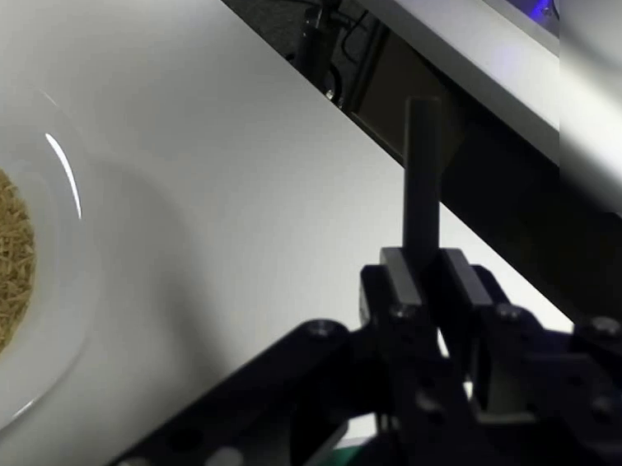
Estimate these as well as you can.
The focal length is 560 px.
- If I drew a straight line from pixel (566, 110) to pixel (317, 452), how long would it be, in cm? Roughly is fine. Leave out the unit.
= 39
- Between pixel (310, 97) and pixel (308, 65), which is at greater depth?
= pixel (308, 65)
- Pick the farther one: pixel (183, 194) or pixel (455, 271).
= pixel (183, 194)
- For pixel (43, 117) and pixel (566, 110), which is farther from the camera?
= pixel (566, 110)
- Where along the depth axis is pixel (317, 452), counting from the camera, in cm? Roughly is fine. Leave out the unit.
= 12
